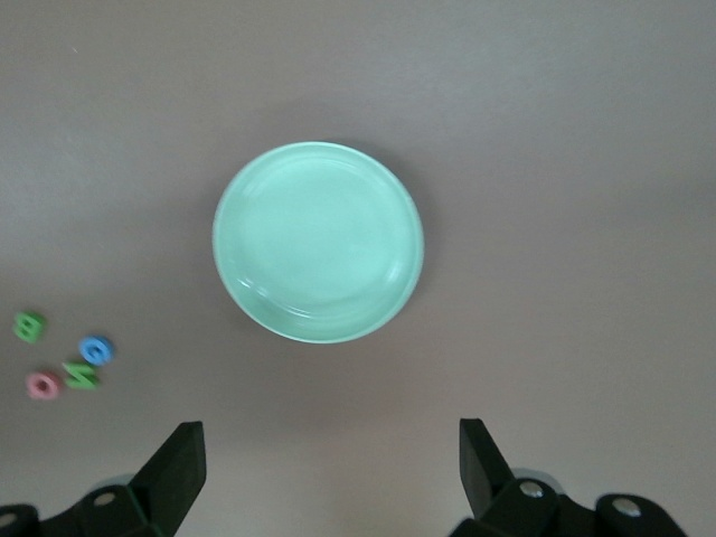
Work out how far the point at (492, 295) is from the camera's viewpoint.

0.446 m

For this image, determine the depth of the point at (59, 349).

0.486 m

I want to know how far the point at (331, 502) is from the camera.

0.539 m

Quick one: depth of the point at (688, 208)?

0.411 m

